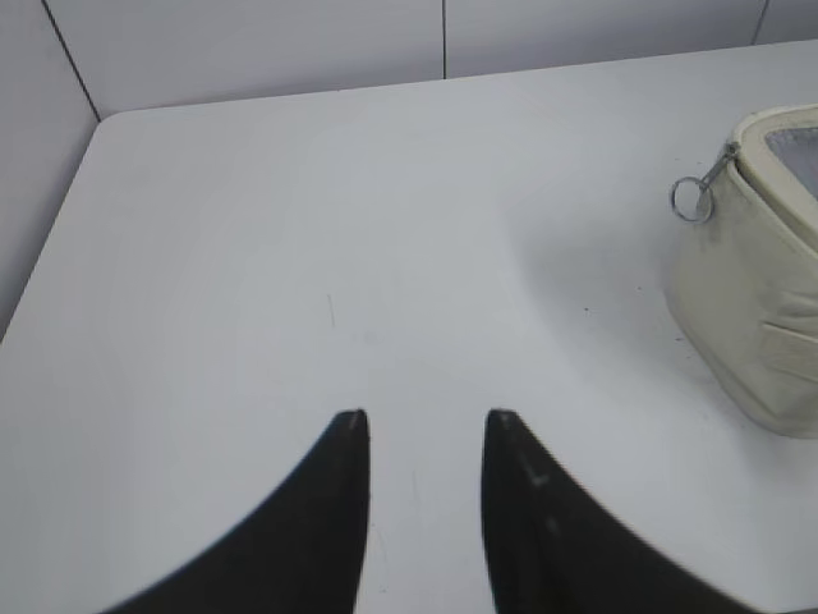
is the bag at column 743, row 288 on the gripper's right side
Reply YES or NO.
YES

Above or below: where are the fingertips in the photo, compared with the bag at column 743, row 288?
below

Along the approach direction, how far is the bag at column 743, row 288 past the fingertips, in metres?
0.236

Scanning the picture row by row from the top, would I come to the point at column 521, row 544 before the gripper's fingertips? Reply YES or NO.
NO

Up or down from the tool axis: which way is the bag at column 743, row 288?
down

